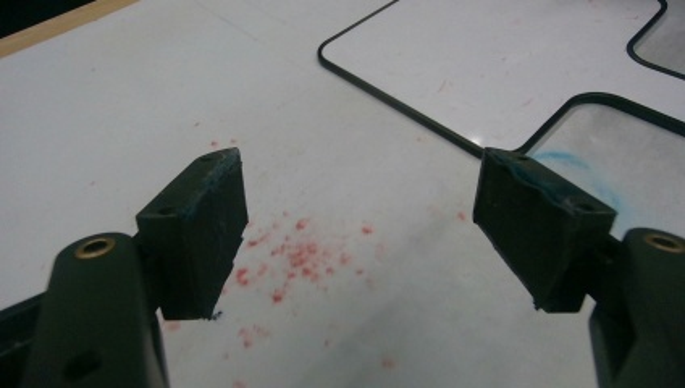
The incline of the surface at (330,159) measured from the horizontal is 0 deg.
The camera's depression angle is 55 deg.
